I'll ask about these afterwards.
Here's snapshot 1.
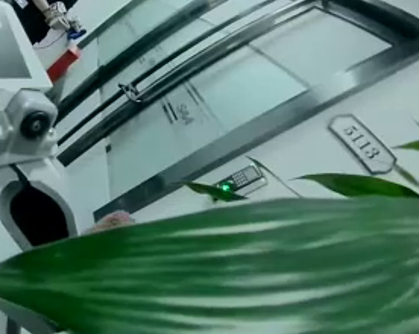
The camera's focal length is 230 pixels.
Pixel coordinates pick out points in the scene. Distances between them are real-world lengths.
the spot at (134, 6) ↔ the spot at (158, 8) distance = 39 inches
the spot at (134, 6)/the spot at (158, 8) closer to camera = the spot at (158, 8)
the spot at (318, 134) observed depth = 32 inches
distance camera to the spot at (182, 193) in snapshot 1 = 36 inches
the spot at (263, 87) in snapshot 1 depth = 45 inches
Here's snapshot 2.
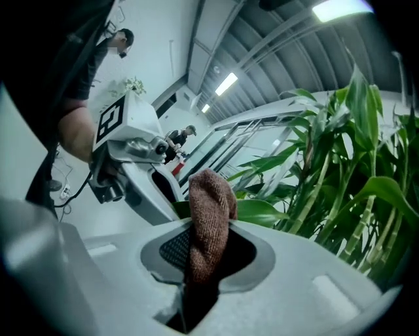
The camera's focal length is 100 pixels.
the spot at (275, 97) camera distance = 67 inches
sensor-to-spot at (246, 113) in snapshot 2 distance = 103 inches
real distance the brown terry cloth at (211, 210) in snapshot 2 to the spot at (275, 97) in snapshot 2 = 106 inches
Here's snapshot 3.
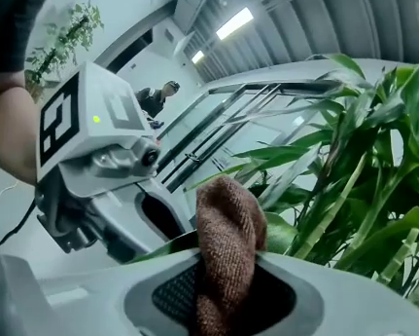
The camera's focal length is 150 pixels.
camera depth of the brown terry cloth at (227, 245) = 3 inches
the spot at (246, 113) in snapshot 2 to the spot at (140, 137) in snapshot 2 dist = 126 inches
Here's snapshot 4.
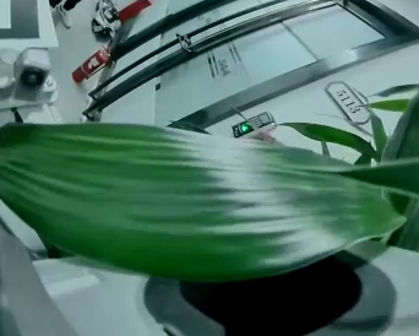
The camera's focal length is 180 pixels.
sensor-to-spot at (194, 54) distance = 52 inches
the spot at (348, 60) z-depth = 25 inches
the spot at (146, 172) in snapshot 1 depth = 44 inches
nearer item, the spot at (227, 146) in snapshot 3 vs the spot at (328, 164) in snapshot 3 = the spot at (328, 164) in snapshot 3
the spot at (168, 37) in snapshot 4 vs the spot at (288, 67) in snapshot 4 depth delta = 31 inches
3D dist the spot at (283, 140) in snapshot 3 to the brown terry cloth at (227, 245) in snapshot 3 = 43 inches
